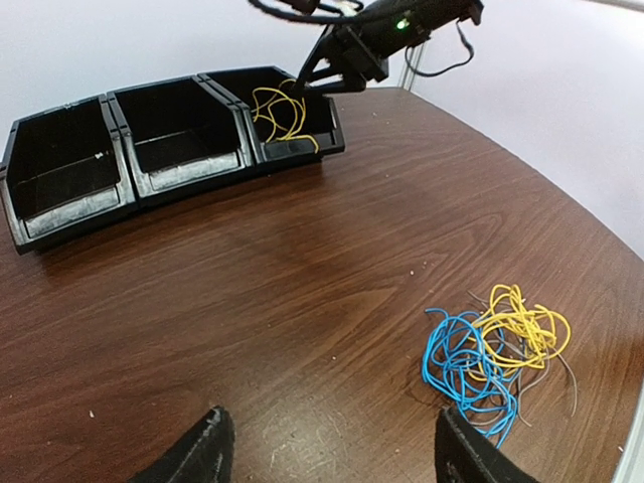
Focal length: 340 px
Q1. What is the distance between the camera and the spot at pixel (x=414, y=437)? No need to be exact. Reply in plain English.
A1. From where the picture was taken, the spot at pixel (x=414, y=437) is about 0.20 m away.

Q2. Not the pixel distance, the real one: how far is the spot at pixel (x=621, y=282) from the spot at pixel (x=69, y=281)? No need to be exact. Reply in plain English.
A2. Taking depth into account, the spot at pixel (x=621, y=282) and the spot at pixel (x=69, y=281) are 0.66 m apart.

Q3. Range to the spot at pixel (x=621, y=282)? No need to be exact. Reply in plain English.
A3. Along the camera's viewing axis, the spot at pixel (x=621, y=282) is 0.37 m out.

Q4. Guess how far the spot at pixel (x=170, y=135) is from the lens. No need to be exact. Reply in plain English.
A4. The distance from the camera to the spot at pixel (x=170, y=135) comes out to 0.40 m.

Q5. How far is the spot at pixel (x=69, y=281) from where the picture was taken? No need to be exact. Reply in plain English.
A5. The spot at pixel (x=69, y=281) is at a depth of 0.23 m.

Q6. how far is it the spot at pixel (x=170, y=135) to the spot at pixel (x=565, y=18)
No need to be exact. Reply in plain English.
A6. The spot at pixel (x=170, y=135) and the spot at pixel (x=565, y=18) are 0.72 m apart.

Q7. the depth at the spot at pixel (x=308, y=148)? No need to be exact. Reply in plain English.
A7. The estimated depth of the spot at pixel (x=308, y=148) from the camera is 0.36 m.

